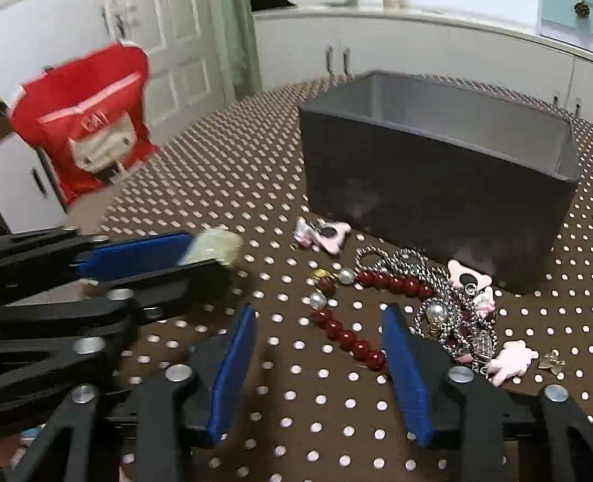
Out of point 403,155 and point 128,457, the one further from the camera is point 403,155.
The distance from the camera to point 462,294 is 5.5 inches.
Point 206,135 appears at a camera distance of 12.5 inches.
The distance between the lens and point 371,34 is 35.1 inches.
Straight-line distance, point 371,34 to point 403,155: 38.8 inches.
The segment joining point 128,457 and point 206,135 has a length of 11.5 inches.
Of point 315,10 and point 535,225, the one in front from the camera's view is point 535,225.
